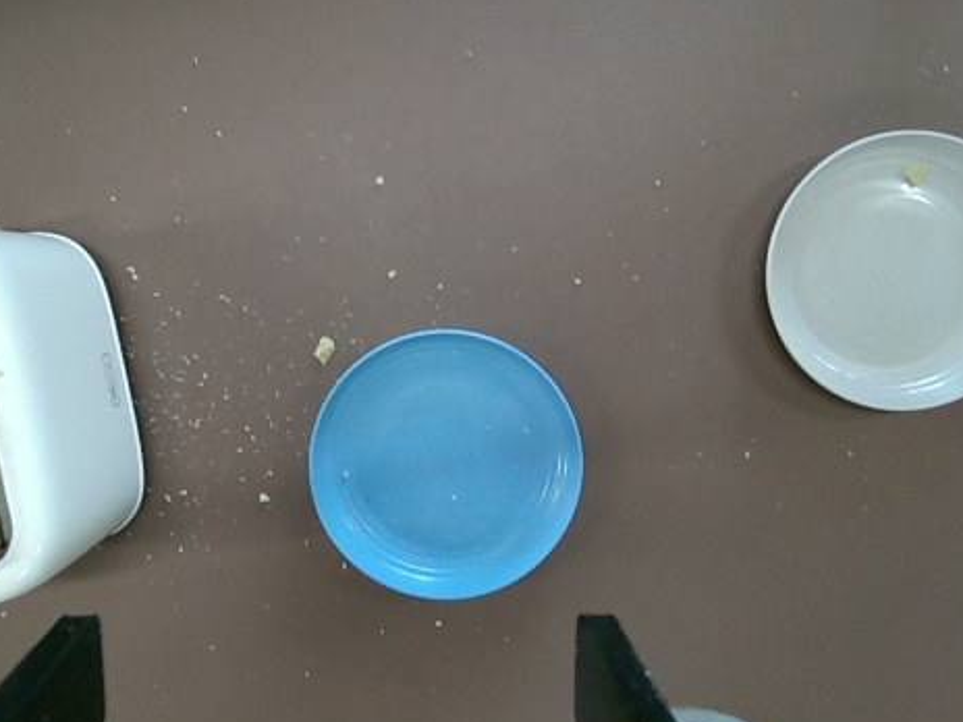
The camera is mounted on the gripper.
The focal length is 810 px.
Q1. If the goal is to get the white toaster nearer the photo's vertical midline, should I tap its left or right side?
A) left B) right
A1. A

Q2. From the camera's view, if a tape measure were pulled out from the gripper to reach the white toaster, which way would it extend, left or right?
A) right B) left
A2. B

